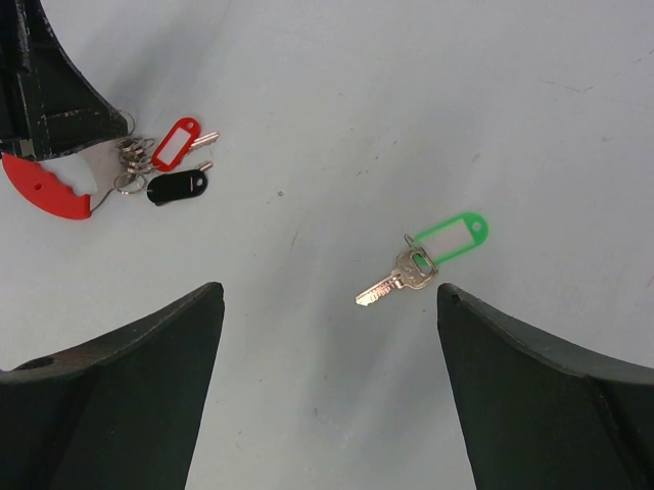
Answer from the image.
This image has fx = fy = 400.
Left/right direction to push the red tag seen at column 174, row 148 to the plain silver key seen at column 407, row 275: right.
The way the plain silver key must go, vertically in the frame, to land at the red tag is up.
